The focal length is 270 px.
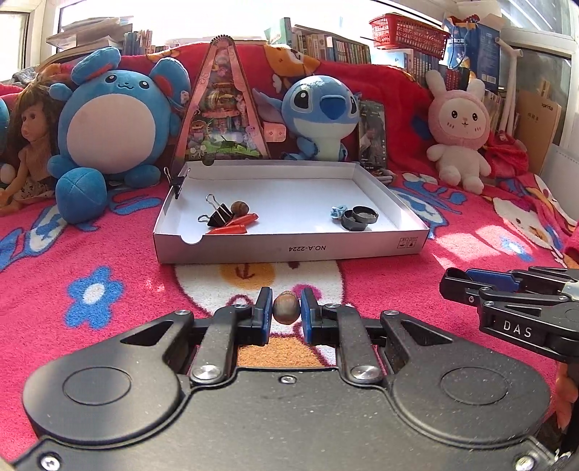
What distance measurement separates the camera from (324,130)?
44.5cm

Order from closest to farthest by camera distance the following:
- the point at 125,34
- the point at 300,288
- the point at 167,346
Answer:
the point at 167,346, the point at 300,288, the point at 125,34

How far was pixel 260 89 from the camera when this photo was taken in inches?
18.99

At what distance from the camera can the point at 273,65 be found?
47.2 cm

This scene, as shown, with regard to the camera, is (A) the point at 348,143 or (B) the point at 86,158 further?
(A) the point at 348,143

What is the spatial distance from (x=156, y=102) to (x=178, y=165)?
0.12 meters

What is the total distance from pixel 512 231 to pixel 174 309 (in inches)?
21.83

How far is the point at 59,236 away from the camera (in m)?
0.25

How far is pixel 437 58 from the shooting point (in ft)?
1.81

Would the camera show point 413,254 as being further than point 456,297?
Yes

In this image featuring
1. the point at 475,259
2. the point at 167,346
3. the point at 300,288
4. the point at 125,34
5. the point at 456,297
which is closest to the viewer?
the point at 167,346

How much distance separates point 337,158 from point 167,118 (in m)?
0.31

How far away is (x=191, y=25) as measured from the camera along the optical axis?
21.97 inches

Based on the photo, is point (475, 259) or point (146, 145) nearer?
point (475, 259)

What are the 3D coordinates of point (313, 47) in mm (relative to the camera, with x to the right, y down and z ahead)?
(59, -417, 523)

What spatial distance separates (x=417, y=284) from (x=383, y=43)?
635 millimetres

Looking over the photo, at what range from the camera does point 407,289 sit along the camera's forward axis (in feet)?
0.82

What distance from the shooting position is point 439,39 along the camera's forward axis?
0.51 metres

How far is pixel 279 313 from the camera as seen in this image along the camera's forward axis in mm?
134

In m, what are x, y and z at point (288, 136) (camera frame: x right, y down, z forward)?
(0.001, -0.167, 0.472)

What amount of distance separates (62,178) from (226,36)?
31.1 centimetres

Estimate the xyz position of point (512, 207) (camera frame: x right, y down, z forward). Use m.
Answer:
(0.514, -0.048, 0.459)

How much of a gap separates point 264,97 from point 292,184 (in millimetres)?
185
